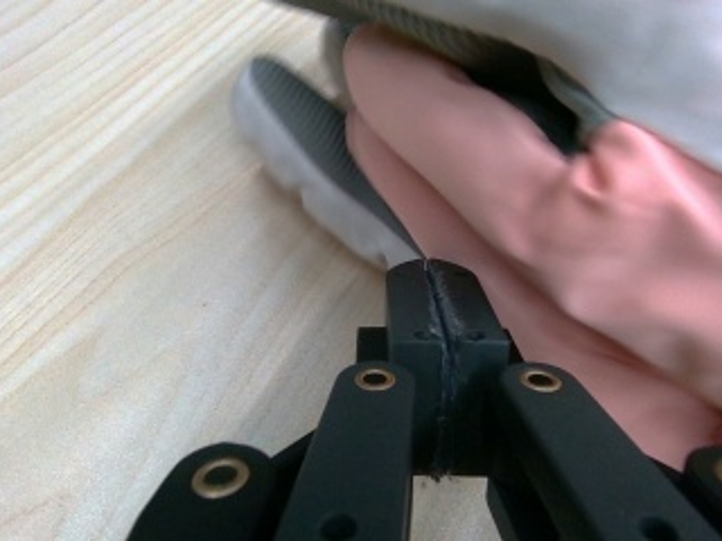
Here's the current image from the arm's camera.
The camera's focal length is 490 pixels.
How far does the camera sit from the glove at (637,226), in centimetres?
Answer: 7.7
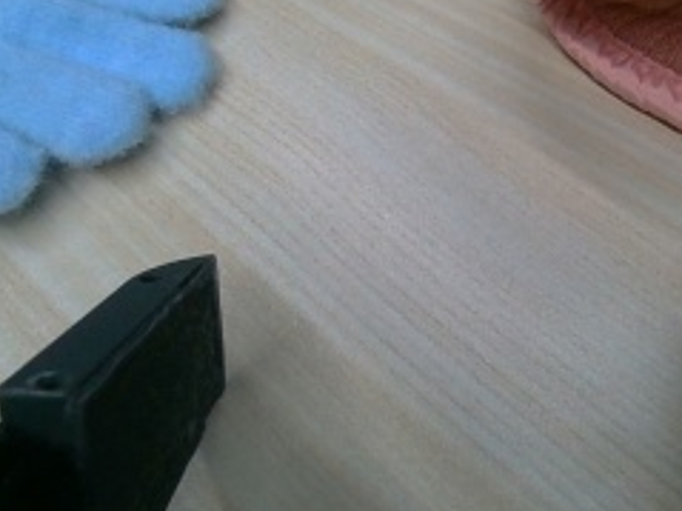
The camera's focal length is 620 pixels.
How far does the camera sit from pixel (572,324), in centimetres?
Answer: 10.3
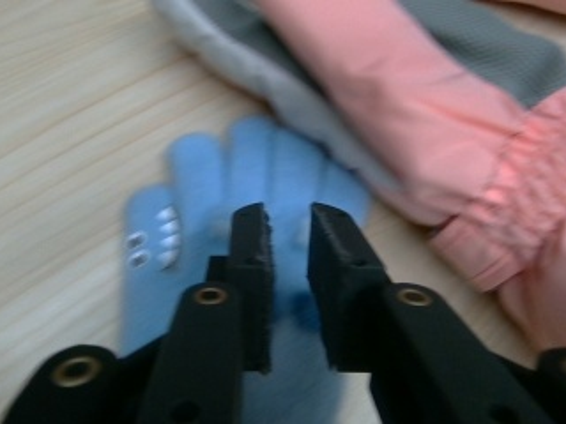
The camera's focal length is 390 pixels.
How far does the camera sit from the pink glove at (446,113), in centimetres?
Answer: 10.9
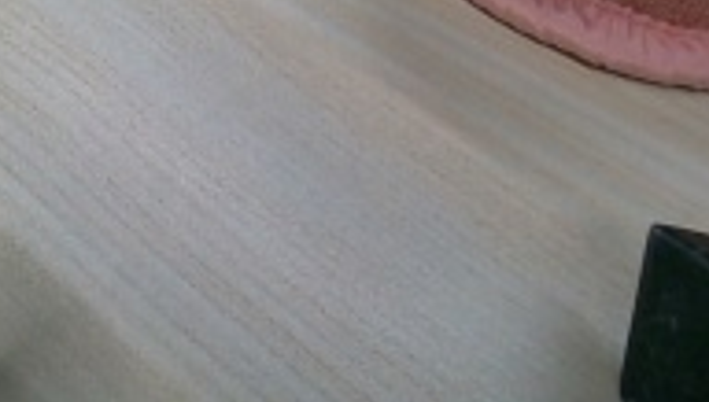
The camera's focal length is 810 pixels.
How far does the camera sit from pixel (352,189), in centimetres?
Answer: 11.5
